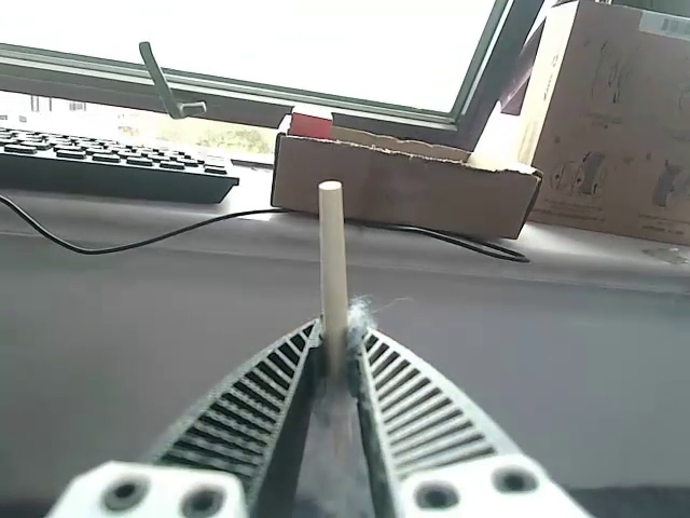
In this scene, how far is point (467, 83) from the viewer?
29.84 inches

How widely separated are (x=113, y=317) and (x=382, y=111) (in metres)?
0.55

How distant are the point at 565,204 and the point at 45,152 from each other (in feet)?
1.39

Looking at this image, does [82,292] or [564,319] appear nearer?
[82,292]

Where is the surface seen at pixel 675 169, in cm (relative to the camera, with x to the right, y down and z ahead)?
(30.1, -8.1, 44.5)

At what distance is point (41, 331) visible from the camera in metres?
0.35

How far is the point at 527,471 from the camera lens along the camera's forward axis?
0.251 feet

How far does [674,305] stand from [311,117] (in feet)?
1.25

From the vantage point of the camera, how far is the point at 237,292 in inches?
14.61

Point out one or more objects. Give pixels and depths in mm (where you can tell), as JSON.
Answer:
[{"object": "keyboard", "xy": [109, 174], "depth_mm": 294}, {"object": "held chopstick", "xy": [332, 260]}, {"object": "cardboard box", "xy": [404, 183], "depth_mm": 329}]

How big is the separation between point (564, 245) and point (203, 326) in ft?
0.99

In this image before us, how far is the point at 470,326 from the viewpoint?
422mm

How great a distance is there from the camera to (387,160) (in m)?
0.32

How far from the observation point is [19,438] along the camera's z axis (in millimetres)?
376

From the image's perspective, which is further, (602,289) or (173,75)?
(173,75)

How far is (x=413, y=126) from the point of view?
77.4cm

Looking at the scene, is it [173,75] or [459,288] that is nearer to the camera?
[459,288]

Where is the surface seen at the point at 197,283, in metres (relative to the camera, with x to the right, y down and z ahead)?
(-0.110, 0.018, 0.363)
